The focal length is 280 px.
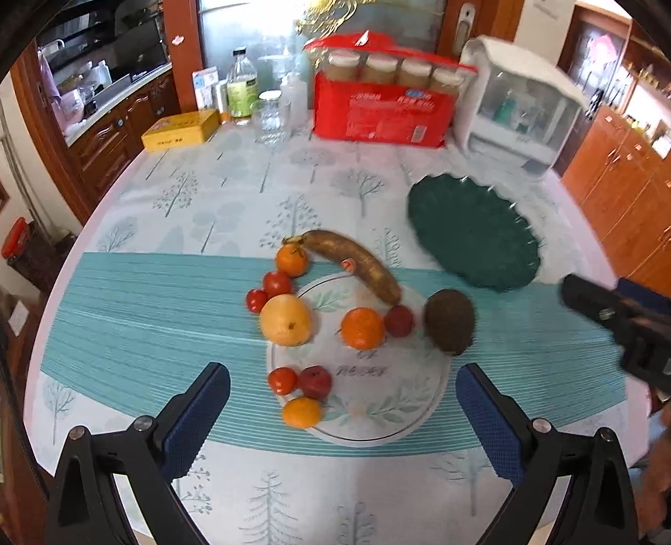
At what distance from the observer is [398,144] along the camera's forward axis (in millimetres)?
542

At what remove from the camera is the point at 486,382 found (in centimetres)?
8.7

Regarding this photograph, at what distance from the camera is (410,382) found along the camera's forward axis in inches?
10.72

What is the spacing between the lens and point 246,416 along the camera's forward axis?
0.242 metres

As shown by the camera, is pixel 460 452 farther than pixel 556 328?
No

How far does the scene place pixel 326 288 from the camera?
0.334 meters

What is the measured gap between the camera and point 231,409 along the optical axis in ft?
0.802

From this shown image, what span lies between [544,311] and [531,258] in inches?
3.44

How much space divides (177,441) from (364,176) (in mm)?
473

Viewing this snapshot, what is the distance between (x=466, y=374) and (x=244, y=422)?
231 millimetres

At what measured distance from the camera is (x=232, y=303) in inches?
12.36

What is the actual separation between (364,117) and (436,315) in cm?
41.1

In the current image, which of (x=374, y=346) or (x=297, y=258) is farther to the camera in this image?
(x=297, y=258)

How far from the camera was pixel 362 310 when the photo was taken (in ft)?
0.926

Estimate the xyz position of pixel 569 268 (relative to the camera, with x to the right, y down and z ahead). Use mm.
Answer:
(445, -17, 386)

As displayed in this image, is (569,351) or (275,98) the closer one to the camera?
(569,351)

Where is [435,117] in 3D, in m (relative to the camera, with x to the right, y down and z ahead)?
(0.201, -0.321, 0.472)

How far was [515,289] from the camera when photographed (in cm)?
34.8

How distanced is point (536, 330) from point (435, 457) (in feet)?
0.766

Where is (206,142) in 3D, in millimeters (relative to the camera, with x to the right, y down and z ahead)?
(-295, -302, 533)

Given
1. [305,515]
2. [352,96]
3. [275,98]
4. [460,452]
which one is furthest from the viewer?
[275,98]

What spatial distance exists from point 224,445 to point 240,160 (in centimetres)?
47.7

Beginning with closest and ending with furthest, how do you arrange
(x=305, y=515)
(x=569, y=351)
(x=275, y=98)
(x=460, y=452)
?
(x=305, y=515)
(x=460, y=452)
(x=569, y=351)
(x=275, y=98)
